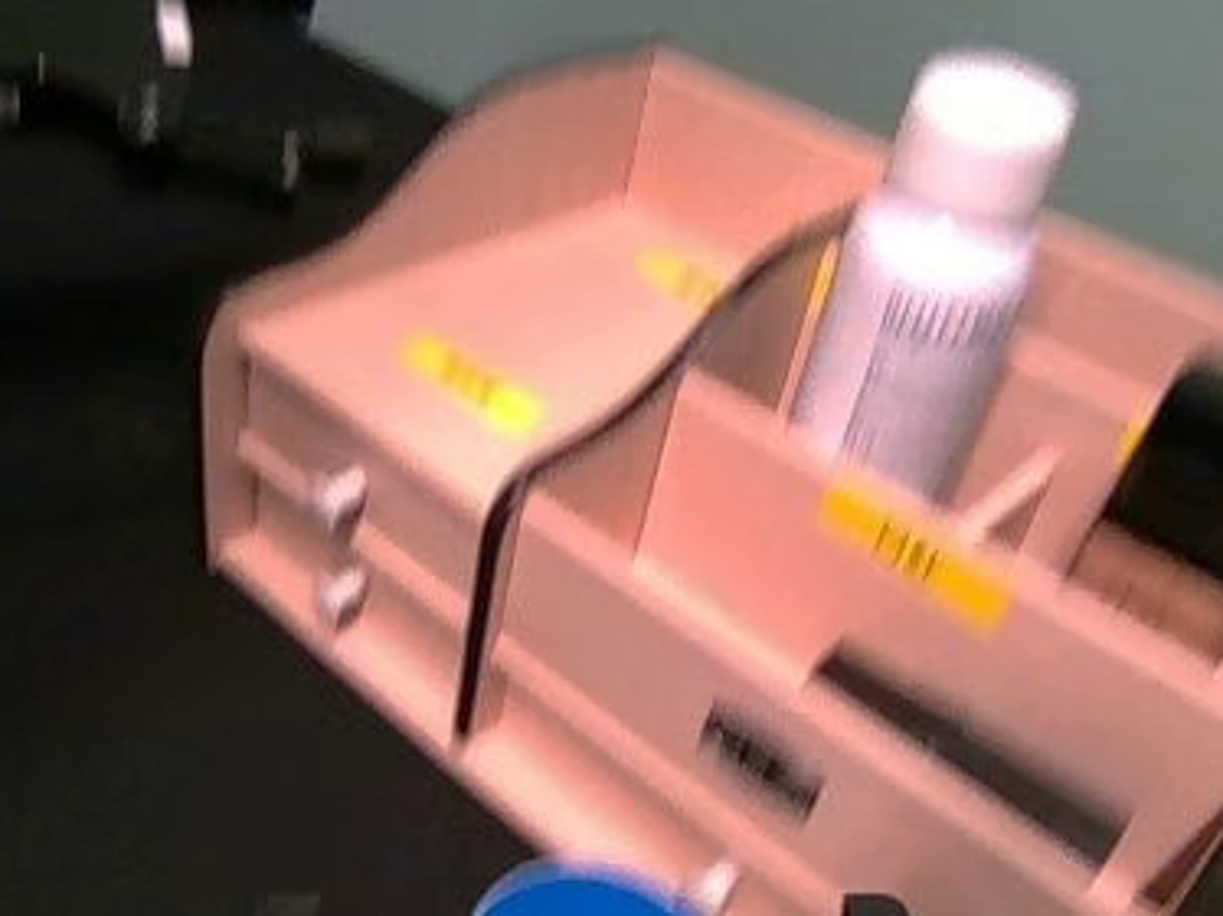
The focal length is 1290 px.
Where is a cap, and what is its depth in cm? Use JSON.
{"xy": [992, 116], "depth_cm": 27.0}
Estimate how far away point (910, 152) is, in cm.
27.9
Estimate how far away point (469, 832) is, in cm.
34.0
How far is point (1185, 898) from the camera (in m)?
0.228
